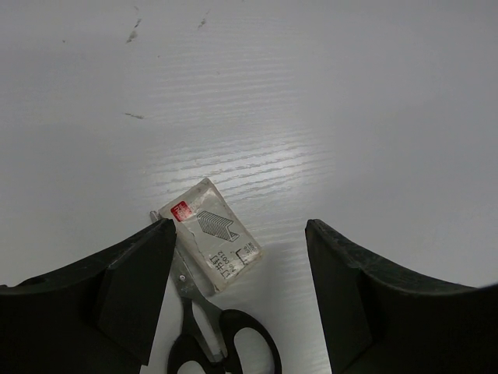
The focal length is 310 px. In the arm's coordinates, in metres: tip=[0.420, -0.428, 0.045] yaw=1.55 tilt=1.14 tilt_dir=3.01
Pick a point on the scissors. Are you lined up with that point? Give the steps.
Scissors: at (191, 347)
Where the gripper would land if lowered vertically: (235, 227)
Offset right in the picture ≈ -0.019 m
Offset up in the picture ≈ -0.060 m
Picture right, in the arm's axes = (cos(yaw), sin(yaw)) = (cos(1.55), sin(1.55)) = (0.021, 1.000)
Picture up, in the arm's axes = (-sin(yaw), cos(yaw)) = (-1.000, 0.021)
Move = offset right × picture right + offset up × picture up = -0.019 × (0.021, 1.000) + (-0.060) × (-1.000, 0.021) = (0.060, -0.020) m
Goal = tip + move = (0.420, -0.428) + (0.060, -0.020) = (0.480, -0.448) m
Length of the move = √(0.060² + (-0.020)²) = 0.063 m
Lined up (within 0.02 m)? 0.063 ≥ 0.02, so no
